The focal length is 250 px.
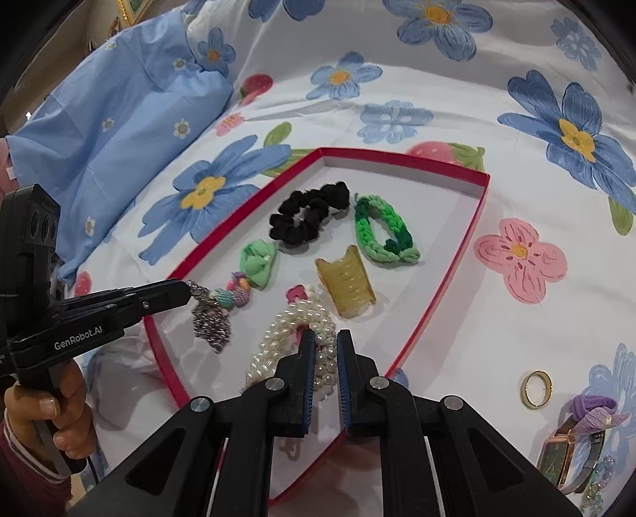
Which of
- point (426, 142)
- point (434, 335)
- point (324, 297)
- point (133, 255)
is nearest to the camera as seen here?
point (434, 335)

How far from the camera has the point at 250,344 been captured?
0.555 feet

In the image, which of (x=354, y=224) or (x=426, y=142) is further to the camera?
(x=426, y=142)

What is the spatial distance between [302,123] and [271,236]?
10.28 inches

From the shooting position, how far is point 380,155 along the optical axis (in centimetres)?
24.0

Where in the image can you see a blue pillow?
[119,131]

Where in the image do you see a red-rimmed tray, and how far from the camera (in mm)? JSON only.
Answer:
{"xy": [424, 292], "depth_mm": 154}

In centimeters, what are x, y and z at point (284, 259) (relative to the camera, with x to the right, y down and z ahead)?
(-3.3, -1.1, 21.1)

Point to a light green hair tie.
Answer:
(258, 259)

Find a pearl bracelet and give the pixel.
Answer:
[286, 338]

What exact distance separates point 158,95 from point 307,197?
656 mm

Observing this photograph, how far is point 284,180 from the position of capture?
0.886 feet

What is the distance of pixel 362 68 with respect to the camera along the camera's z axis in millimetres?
324

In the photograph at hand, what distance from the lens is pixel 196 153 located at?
1.414 feet

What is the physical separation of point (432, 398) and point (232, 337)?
0.483ft

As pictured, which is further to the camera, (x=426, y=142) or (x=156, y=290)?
(x=426, y=142)

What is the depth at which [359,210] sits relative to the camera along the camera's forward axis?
0.682ft

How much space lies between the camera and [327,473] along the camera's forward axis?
0.100 meters

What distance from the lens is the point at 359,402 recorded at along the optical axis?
7.2cm

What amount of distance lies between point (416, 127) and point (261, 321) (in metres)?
0.306

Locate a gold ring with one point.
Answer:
[536,389]

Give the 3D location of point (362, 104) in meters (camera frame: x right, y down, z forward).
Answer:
(0.063, -0.268, 0.319)

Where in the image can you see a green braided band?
(385, 230)
